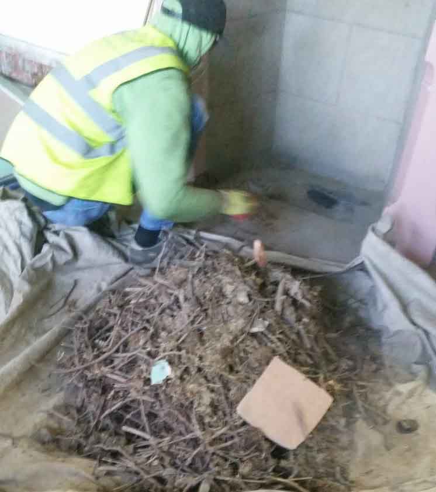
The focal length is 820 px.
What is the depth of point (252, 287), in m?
1.90
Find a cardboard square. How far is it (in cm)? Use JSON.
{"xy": [284, 405], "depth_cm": 178.4}
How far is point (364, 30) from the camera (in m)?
2.65
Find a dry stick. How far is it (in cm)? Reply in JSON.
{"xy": [102, 356], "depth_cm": 192.1}
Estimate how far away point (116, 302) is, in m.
2.03
